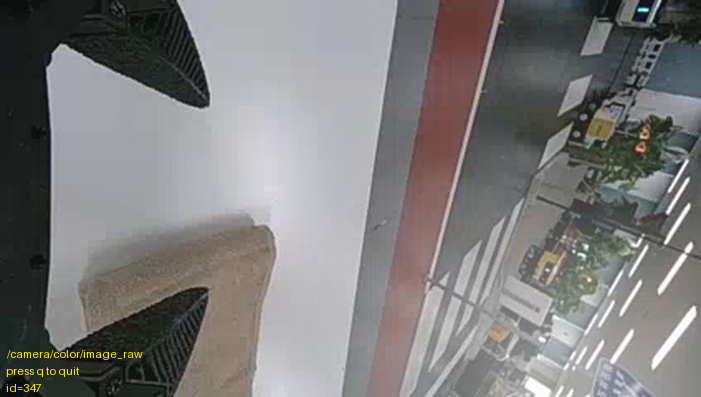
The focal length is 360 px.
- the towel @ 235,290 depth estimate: 0.37m.
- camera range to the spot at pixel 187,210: 0.32m.
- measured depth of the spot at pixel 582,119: 7.70m.
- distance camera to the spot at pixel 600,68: 7.38m.
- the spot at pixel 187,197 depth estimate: 0.32m.
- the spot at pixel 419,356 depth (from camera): 4.63m.
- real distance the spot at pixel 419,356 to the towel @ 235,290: 4.80m.
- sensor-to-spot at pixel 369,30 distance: 0.41m.
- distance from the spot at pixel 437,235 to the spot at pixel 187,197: 3.29m.
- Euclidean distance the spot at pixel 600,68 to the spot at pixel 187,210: 9.26m.
